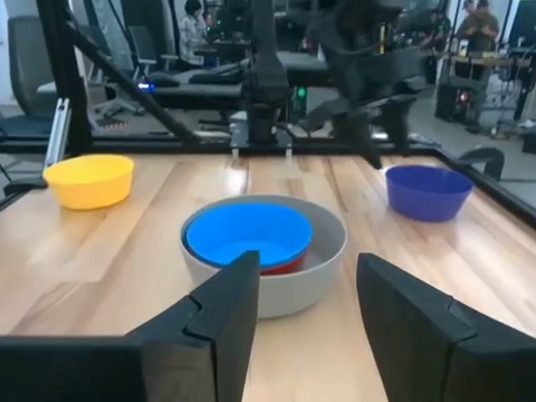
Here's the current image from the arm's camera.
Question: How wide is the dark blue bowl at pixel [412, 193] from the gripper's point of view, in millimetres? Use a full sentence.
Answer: To grasp the dark blue bowl at pixel [412, 193], the gripper must open about 105 mm.

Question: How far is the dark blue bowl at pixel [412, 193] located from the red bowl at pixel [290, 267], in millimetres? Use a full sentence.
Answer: In the real scene, the dark blue bowl at pixel [412, 193] and the red bowl at pixel [290, 267] are separated by 249 mm, point to point.

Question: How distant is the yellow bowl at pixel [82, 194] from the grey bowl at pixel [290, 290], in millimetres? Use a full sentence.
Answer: The estimated distance from the yellow bowl at pixel [82, 194] to the grey bowl at pixel [290, 290] is 343 mm.

